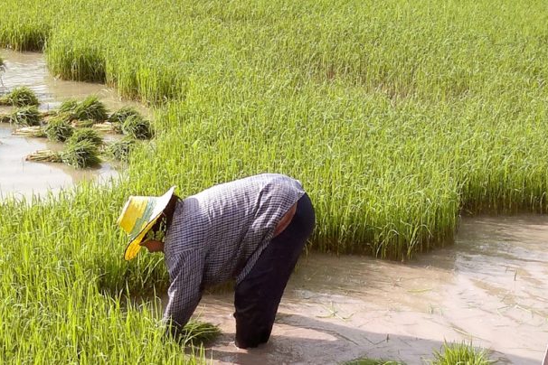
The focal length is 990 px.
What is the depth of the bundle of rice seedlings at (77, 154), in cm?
635.5
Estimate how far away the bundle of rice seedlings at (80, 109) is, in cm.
743.8
